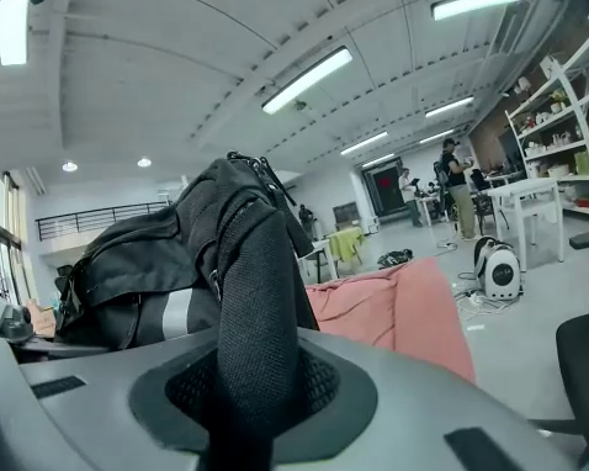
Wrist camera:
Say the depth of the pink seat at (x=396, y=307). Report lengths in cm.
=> 44.7 cm
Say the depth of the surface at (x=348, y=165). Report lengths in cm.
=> 539.1 cm
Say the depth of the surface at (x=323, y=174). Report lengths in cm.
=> 564.3 cm
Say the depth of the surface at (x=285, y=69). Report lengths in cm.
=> 183.0 cm
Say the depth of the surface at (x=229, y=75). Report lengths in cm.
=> 165.4 cm
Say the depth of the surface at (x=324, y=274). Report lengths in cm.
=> 331.9 cm
